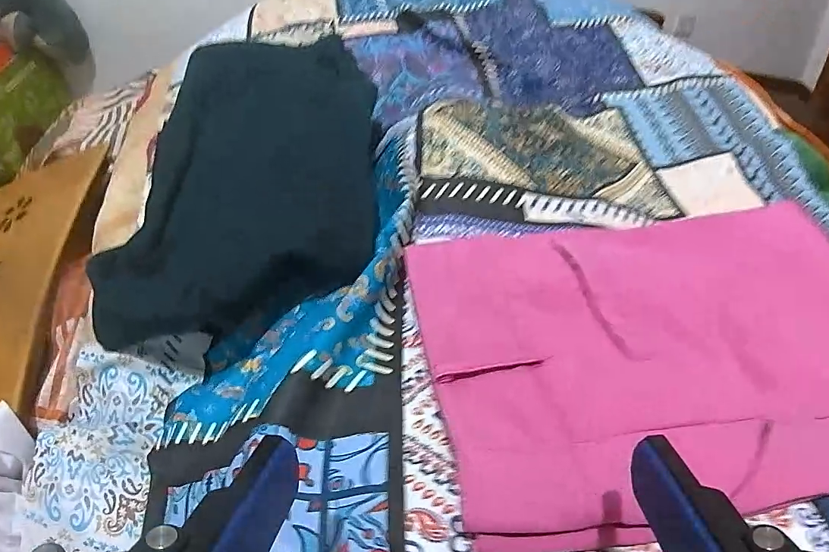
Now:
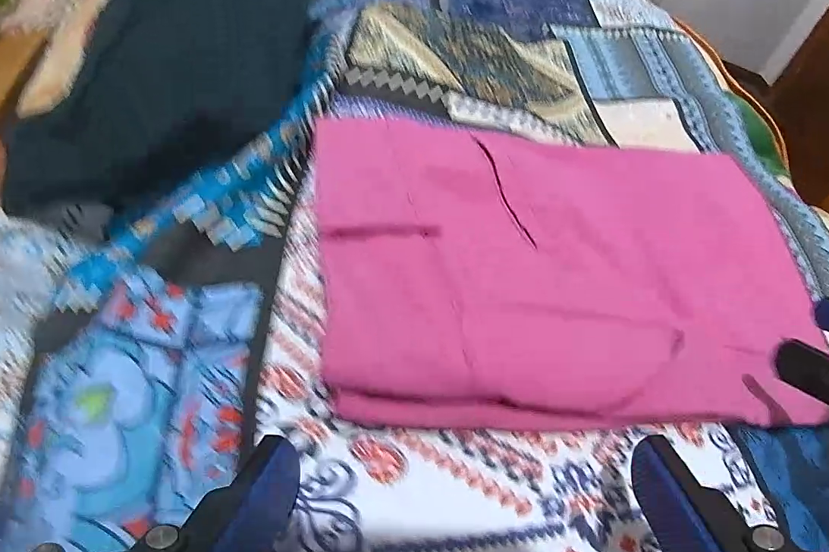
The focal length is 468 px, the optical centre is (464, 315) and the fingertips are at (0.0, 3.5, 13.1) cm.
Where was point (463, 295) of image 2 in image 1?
[572, 420]
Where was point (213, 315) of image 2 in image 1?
[346, 464]
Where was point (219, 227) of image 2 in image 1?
[335, 376]
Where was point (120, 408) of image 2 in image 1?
out of view
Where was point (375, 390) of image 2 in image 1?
[511, 528]
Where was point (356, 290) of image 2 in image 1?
[478, 433]
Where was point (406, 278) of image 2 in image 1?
[520, 413]
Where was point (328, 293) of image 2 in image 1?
[452, 436]
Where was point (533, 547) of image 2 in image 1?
out of view
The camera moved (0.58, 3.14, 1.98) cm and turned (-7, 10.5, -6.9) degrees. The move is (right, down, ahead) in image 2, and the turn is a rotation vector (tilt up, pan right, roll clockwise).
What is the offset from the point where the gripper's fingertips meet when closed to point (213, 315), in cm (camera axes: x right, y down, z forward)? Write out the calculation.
Same point in image 1: (346, 464)
Lens distortion: too large to triangulate
Estimated depth ≈ 15.7 cm
Right of the camera ≈ -9.4 cm
Down from the camera ≈ 0.0 cm
From the fingertips = (right, down, depth) - fingertips = (-9.4, 0.0, 15.7) - (0.0, 3.5, 13.1) = (-9.4, -3.5, 2.6) cm
Between the fingers? no
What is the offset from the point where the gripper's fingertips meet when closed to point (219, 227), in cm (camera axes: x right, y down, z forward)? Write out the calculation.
Same point in image 1: (335, 376)
Lens distortion: too large to triangulate
Estimated depth ≈ 18.6 cm
Right of the camera ≈ -11.0 cm
Down from the camera ≈ -4.0 cm
From the fingertips = (right, down, depth) - fingertips = (-11.0, -4.0, 18.6) - (0.0, 3.5, 13.1) = (-11.0, -7.5, 5.5) cm
Between the fingers? no
